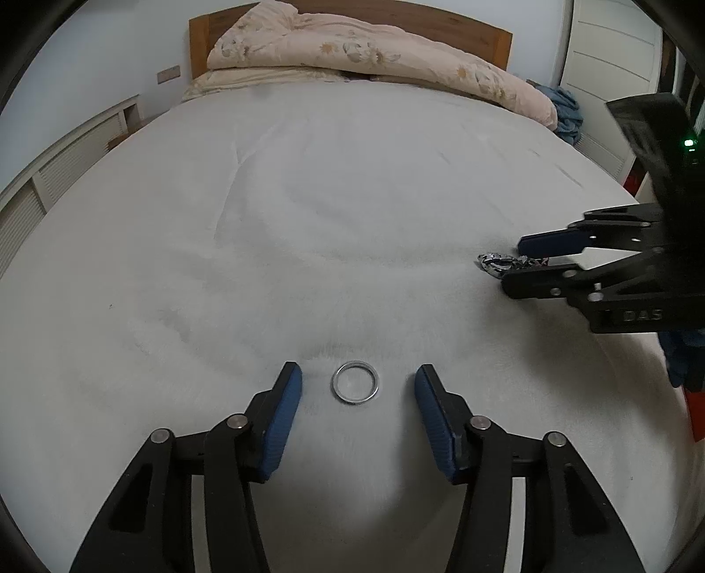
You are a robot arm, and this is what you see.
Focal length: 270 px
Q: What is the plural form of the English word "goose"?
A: Geese
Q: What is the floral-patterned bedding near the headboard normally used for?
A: Keeping warm while sleeping
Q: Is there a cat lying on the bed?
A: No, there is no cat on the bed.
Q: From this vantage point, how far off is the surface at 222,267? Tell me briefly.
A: Roughly 16.1cm from the viewpoint.
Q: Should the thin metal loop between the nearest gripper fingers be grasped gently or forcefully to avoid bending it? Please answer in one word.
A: Gently
